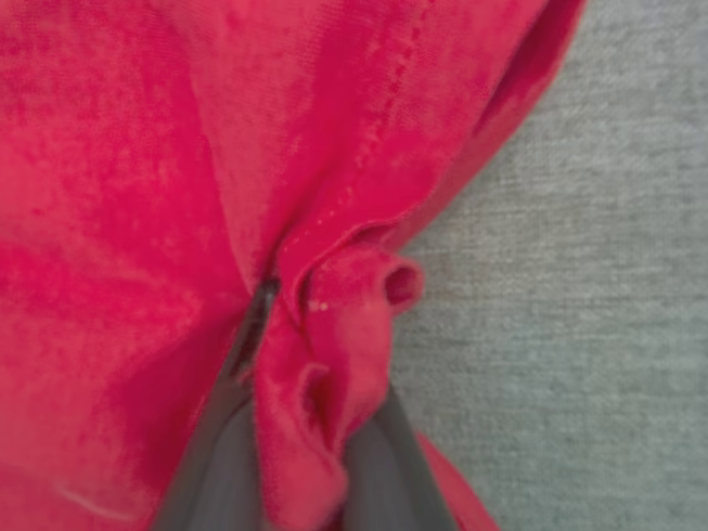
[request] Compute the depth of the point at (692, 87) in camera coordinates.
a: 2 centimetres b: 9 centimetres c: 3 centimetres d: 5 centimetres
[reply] b: 9 centimetres
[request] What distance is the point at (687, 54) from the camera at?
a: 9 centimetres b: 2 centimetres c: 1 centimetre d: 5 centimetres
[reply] a: 9 centimetres
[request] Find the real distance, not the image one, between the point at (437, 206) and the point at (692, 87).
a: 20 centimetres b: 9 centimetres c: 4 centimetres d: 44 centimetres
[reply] c: 4 centimetres
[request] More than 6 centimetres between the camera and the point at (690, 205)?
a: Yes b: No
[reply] a: Yes
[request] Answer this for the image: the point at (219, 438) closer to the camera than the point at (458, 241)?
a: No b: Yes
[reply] b: Yes
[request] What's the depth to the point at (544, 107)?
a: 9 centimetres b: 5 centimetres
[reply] a: 9 centimetres
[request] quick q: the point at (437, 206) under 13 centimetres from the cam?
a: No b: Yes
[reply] b: Yes
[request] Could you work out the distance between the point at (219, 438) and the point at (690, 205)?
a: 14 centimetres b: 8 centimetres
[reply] b: 8 centimetres
